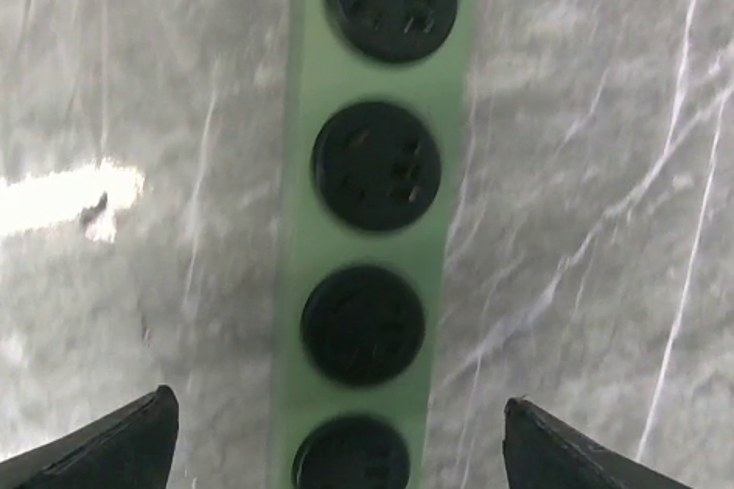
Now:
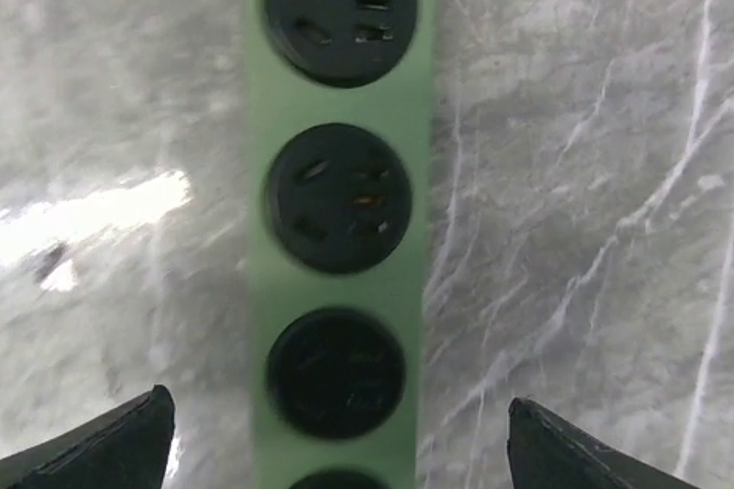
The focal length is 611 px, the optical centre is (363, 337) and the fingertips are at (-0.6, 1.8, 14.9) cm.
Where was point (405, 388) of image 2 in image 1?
[422, 342]
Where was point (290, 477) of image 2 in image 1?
[315, 419]
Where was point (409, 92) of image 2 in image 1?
[444, 77]
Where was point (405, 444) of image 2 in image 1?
[419, 394]
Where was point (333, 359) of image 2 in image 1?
[362, 311]
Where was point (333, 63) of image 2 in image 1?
[381, 45]
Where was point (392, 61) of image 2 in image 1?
[431, 49]
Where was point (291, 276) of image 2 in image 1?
[329, 233]
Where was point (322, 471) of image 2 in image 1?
[344, 415]
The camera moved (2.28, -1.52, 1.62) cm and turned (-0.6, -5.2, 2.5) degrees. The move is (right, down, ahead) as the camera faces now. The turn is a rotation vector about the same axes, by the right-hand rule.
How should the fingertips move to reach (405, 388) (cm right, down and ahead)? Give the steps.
Same point in image 1: (422, 342)
Lens distortion: small
With the camera's turn undone = (422, 342) rotated by (0.6, 5.2, -2.5) degrees = (479, 332)
Shift in x = 479 − 405 = 74 px
Pixels from centre = 479 − 363 = 116 px
Depth = (focal length × move right − pixels from centre × move ahead) / shift = (611 × 2.28 − 116 × 1.62) / 74 = (1393.08 − 187.92) / 74 = 1205.16 / 74 = 16.3 cm
Right of the camera = (x − centre x) × depth / focal length = (405 − 363) × 16.3 / 611 = 1.1 cm
Down from the camera = (y − centre y) × depth / focal length = (388 − 337) × 16.3 / 611 = 1.4 cm
From the fingertips = (right, down, depth) − fingertips = (1.1, 1.4, 16.3) − (-0.6, 1.8, 14.9) = (1.7, -0.4, 1.4) cm
Would the fingertips close on that exact spot? maybe
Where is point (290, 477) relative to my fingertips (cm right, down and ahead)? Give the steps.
Same point in image 1: (315, 419)
Lens distortion: small
With the camera's turn undone = (315, 419) rotated by (0.6, 5.2, -2.5) degrees = (374, 413)
Shift in x = 374 − 290 = 84 px
Pixels from centre = 374 − 363 = 11 px
Depth = (focal length × move right − pixels from centre × move ahead) / shift = (611 × 2.28 − 11 × 1.62) / 84 = (1393.08 − 17.82) / 84 = 1375.26 / 84 = 16.4 cm
Right of the camera = (x − centre x) × depth / focal length = (290 − 363) × 16.4 / 611 = -2.0 cm
Down from the camera = (y − centre y) × depth / focal length = (477 − 337) × 16.4 / 611 = 3.8 cm
From the fingertips = (right, down, depth) − fingertips = (-2.0, 3.8, 16.4) − (-0.6, 1.8, 14.9) = (-1.4, 2.0, 1.5) cm
Would the fingertips close on that exact spot? no
